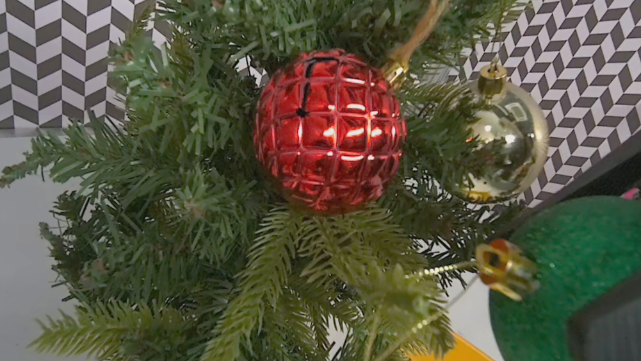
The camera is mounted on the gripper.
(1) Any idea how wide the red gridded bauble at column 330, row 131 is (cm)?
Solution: approx. 5.1 cm
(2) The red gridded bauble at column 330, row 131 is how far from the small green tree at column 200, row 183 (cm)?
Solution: approx. 4.6 cm
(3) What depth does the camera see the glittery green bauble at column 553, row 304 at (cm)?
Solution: approx. 10.2 cm
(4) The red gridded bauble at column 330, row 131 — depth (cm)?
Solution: approx. 14.5 cm
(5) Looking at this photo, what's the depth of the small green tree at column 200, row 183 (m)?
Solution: approx. 0.144 m
